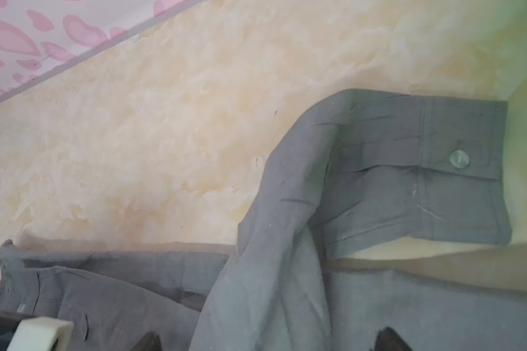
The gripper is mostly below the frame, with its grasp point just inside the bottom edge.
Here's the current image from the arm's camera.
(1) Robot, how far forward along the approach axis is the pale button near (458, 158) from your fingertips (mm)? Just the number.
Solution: 127
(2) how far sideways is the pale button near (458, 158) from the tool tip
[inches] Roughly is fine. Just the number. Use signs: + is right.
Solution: 5
